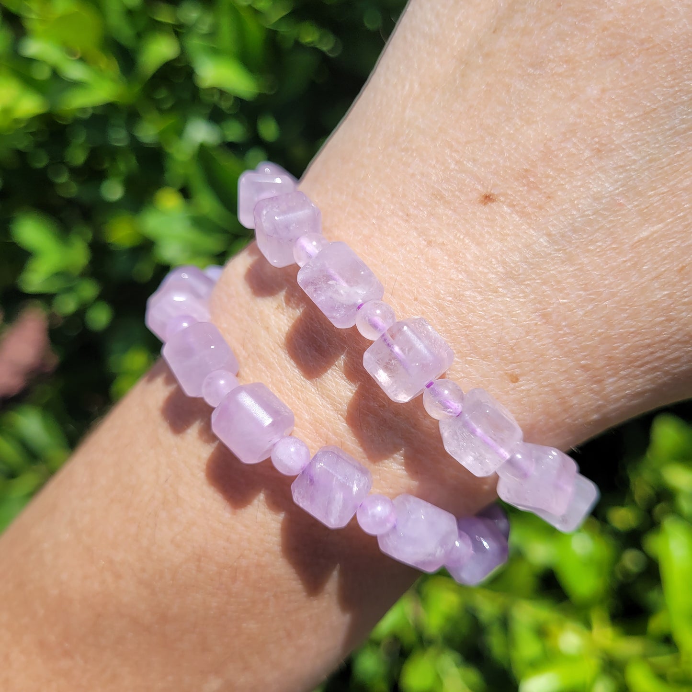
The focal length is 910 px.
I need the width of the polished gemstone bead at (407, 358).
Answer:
0.9 cm
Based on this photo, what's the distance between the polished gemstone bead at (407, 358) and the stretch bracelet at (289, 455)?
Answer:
2.2 cm
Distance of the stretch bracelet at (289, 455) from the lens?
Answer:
12.6 cm
